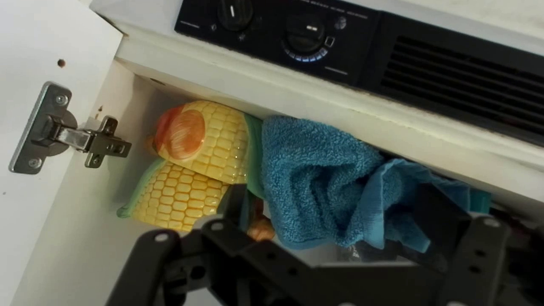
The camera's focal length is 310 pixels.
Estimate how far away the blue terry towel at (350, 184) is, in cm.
23.9
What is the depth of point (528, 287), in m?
0.11
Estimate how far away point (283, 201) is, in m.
0.24
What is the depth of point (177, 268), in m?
0.11
